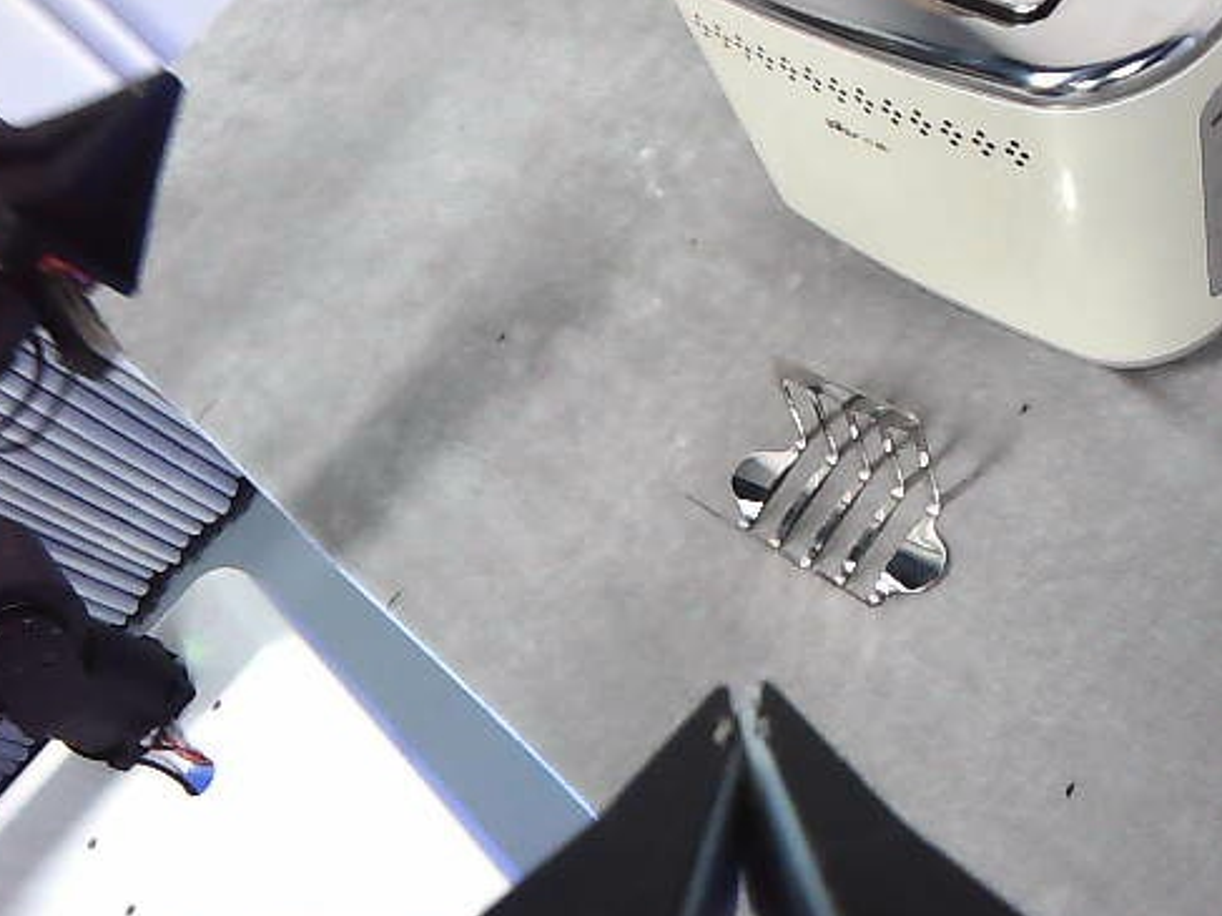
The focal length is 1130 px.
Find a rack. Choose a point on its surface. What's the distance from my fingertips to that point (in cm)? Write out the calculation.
Where the fingertips would meet: at (754, 767), depth ≈ 12.3 cm
Rack: at (844, 493), depth ≈ 50.2 cm
Ahead = object depth - fingertip depth = 50.2 - 12.3 = 37.9 cm
Right of the fingertips ≈ 4.3 cm
Down from the fingertips ≈ -3.1 cm
Distance = sqrt(ahead^2 + right^2 + down^2) = sqrt(37.9^2 + 4.3^2 + (-3.1)^2) = 38.3 cm
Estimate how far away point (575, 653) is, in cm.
51.8
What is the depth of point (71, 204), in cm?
44.5
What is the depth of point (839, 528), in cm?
49.6
